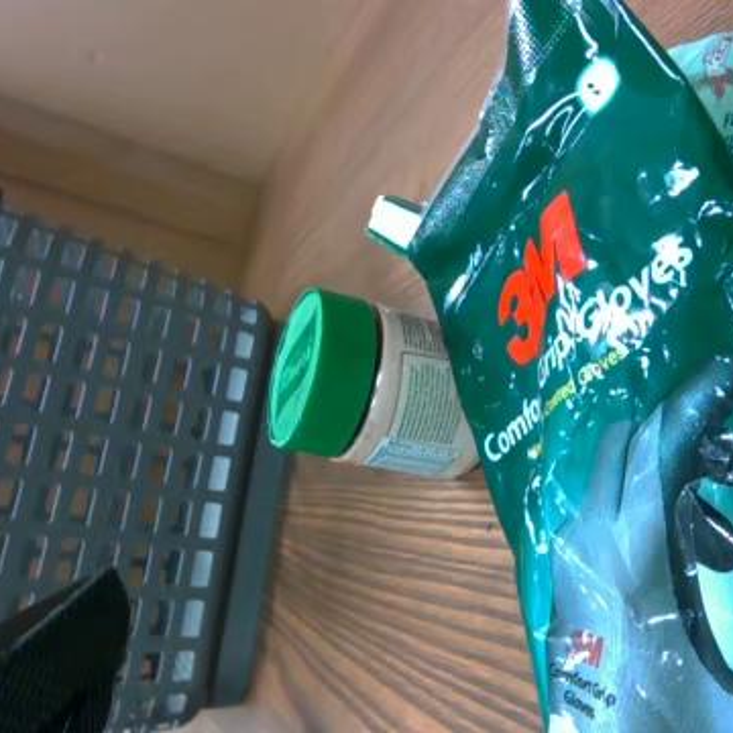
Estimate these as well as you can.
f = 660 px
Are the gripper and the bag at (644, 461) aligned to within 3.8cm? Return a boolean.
False
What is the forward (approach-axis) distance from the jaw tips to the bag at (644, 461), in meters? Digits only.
0.065
